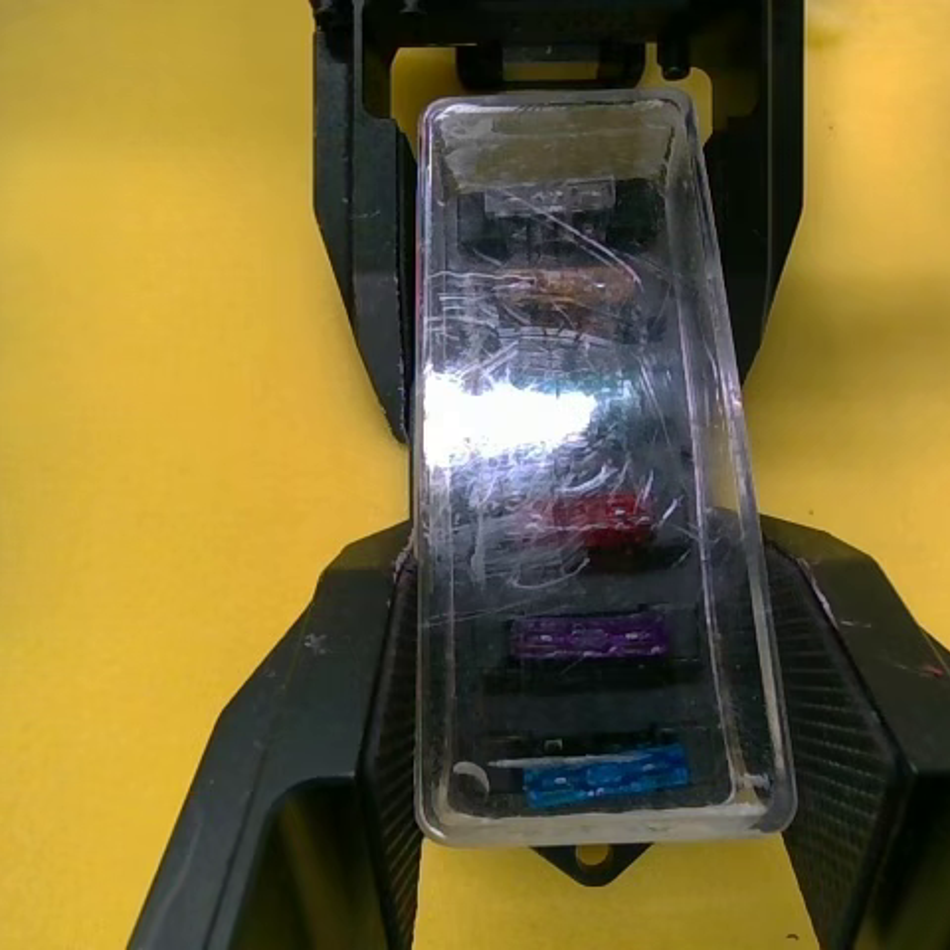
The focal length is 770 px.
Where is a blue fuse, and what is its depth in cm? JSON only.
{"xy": [658, 766], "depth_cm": 8.3}
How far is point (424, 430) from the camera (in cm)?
9.5
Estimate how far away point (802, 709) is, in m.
0.073
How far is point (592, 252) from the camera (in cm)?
10.7
